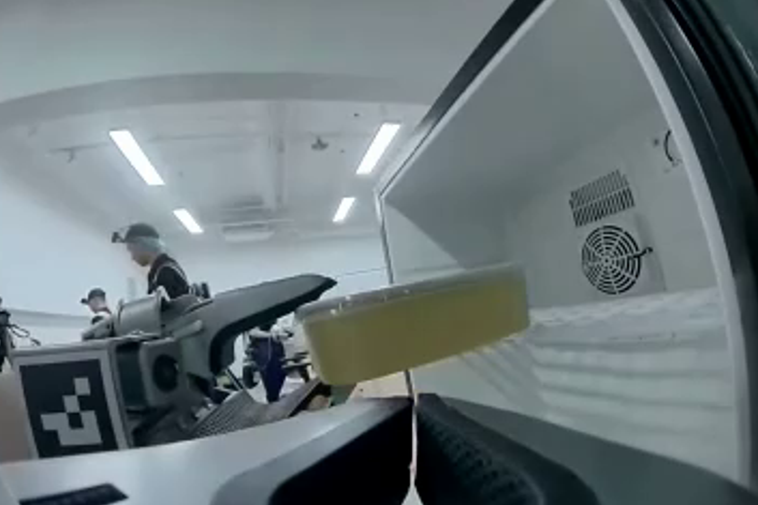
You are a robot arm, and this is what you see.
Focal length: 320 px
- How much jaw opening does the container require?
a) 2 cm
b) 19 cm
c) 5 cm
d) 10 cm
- c
